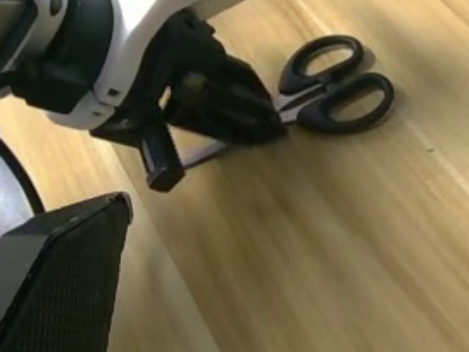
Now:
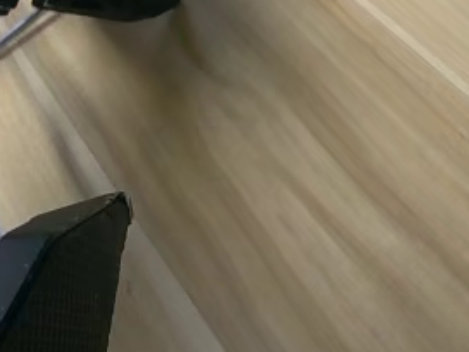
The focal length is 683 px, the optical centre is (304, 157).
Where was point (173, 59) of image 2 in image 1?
hidden
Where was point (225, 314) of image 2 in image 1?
[196, 274]
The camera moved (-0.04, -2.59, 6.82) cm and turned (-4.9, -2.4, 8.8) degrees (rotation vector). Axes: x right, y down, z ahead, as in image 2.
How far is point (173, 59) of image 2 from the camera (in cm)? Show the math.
Match in image 1: hidden, so can't triangulate
Estimated depth ≈ 31.9 cm
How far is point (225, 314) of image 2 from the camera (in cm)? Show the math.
Match in image 1: (196, 274)
Lens distortion: small
Without the rotation = (196, 274) rotated by (4.9, 2.4, -8.8) degrees = (241, 227)
Disparity in y = 227 - 314 = -87 px
Pixels from centre = 227 - 157 = 70 px
Depth = (focal length · move down - pixels from centre · move ahead) / disparity = (683 · (-2.59) - 70 · 6.82) / (-87) = (-1768.97 - 477.4) / (-87) = -2246.37 / (-87) = 25.8 cm
